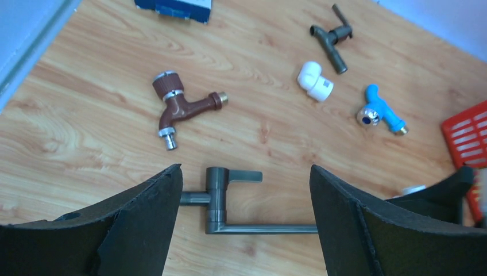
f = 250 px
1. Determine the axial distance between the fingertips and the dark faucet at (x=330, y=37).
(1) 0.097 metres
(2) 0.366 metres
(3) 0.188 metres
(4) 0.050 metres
2
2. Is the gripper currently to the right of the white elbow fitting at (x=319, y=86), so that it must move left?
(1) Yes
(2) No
2
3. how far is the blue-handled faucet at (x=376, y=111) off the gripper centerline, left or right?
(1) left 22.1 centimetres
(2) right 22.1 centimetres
2
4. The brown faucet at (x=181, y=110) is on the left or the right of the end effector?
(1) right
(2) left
2
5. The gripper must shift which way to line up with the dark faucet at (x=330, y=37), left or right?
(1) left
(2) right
2
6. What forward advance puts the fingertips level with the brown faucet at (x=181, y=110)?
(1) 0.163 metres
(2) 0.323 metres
1
